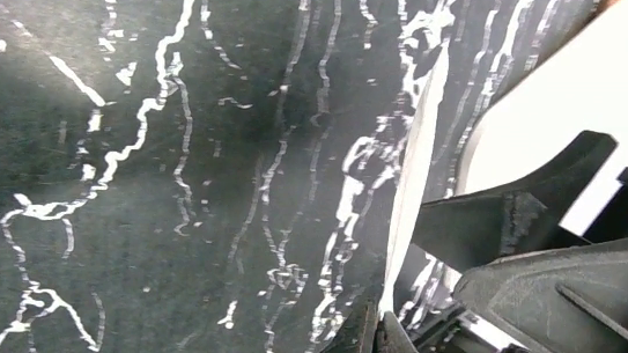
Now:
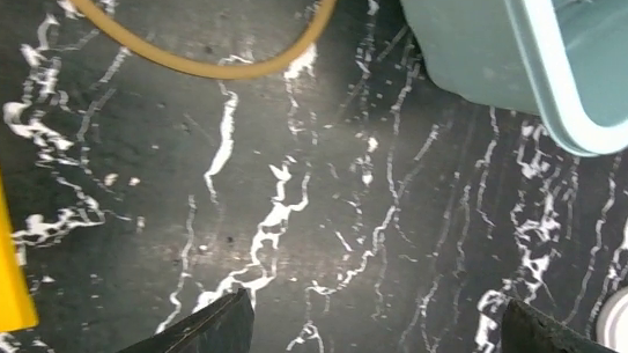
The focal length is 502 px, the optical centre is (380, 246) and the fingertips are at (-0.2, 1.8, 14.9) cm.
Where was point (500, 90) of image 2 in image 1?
out of view
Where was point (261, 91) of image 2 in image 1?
out of view
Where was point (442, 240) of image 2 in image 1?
[296, 58]
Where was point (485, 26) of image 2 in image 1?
out of view
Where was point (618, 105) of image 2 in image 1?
out of view
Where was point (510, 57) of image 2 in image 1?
out of view
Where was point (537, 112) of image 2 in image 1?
out of view
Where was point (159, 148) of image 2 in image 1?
out of view
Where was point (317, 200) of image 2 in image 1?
out of view
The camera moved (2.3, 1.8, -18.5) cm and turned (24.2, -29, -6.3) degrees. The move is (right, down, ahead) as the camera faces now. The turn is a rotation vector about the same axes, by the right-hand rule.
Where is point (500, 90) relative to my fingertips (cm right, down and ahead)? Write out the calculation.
In image 1: out of view, so can't triangulate
Depth by eye ~ 24.9 cm
Right of the camera = (x - centre x) * depth / focal length = (500 - 380) * 24.9 / 502 = 6.0 cm
Down from the camera = (y - centre y) * depth / focal length = (90 - 246) * 24.9 / 502 = -7.7 cm
From the fingertips = (right, down, depth) - fingertips = (6.0, -7.7, 24.9) - (-0.2, 1.8, 14.9) = (6.2, -9.5, 10.0) cm
Would the fingertips close on that exact spot? no
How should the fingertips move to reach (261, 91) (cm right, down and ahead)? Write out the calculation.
In image 1: out of view, so can't triangulate
Depth by eye ~ 28.9 cm
Right of the camera = (x - centre x) * depth / focal length = (261 - 380) * 28.9 / 502 = -6.9 cm
Down from the camera = (y - centre y) * depth / focal length = (91 - 246) * 28.9 / 502 = -8.9 cm
From the fingertips = (right, down, depth) - fingertips = (-6.9, -8.9, 28.9) - (-0.2, 1.8, 14.9) = (-6.7, -10.7, 14.0) cm
Would the fingertips close on that exact spot? no
